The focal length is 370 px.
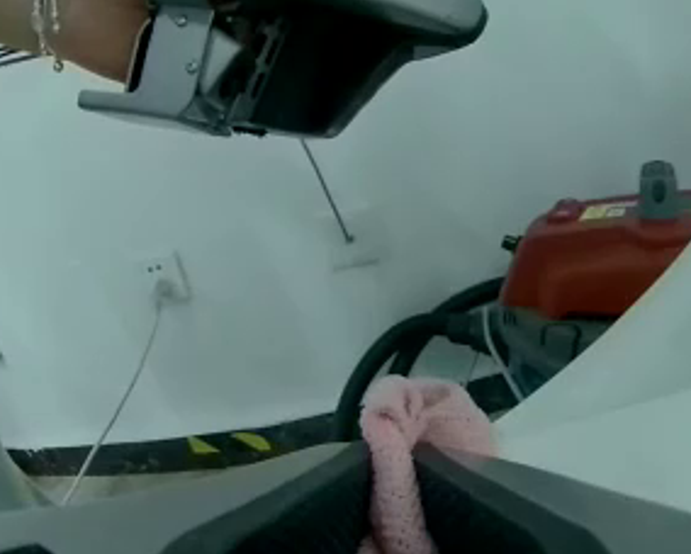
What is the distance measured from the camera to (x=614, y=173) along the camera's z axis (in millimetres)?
574

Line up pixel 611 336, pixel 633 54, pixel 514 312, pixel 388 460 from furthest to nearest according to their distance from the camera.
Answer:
1. pixel 633 54
2. pixel 514 312
3. pixel 611 336
4. pixel 388 460

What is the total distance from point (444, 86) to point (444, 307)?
0.39m

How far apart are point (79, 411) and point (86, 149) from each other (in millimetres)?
604

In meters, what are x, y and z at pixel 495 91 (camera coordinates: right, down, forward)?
(0.251, -0.320, 0.554)

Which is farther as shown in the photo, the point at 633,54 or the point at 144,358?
the point at 144,358

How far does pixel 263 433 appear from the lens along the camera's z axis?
0.75 metres

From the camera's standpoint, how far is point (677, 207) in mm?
248

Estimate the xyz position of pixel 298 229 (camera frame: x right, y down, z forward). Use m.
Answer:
(-0.083, -0.082, 0.635)

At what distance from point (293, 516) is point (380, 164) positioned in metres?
0.59

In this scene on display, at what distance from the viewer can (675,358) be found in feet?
0.36

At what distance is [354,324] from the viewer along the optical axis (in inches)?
26.74

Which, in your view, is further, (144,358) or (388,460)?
(144,358)

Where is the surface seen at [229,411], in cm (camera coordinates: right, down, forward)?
(-24.6, 28.4, 75.0)

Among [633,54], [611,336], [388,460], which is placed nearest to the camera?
[388,460]

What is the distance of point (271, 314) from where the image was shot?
2.233 feet

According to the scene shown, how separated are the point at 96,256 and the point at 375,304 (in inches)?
21.91

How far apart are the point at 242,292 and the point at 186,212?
0.575 ft

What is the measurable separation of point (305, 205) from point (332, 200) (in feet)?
0.15

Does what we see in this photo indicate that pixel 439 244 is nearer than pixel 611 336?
No

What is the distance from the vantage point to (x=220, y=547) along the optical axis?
0.182 ft

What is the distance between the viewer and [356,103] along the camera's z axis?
19.3 centimetres

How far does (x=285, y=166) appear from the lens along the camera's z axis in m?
0.61
